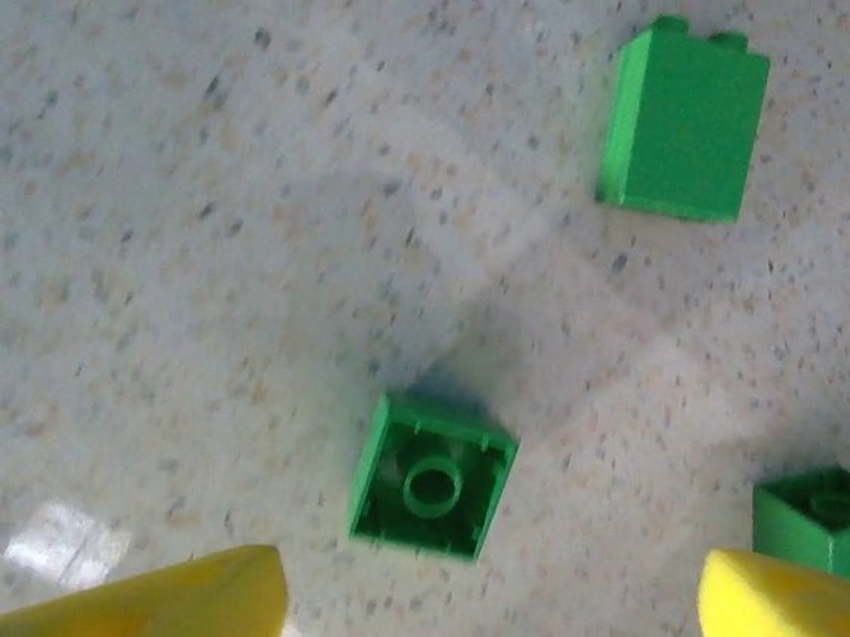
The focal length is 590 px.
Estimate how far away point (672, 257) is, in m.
0.158
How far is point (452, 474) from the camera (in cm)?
13.5
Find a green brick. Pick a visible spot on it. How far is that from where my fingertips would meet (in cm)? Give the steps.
Where the fingertips would meet: pixel (491, 577), depth ≈ 9.3 cm
Green brick: pixel (689, 94), depth ≈ 13.4 cm
Forward = object depth - fingertip depth = 13.4 - 9.3 = 4.1 cm
Right of the fingertips ≈ 4.6 cm
Down from the fingertips ≈ -9.6 cm
Distance = sqrt(forward^2 + right^2 + down^2) = sqrt(4.1^2 + 4.6^2 + (-9.6)^2) = 11.4 cm
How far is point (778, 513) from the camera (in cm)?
17.1
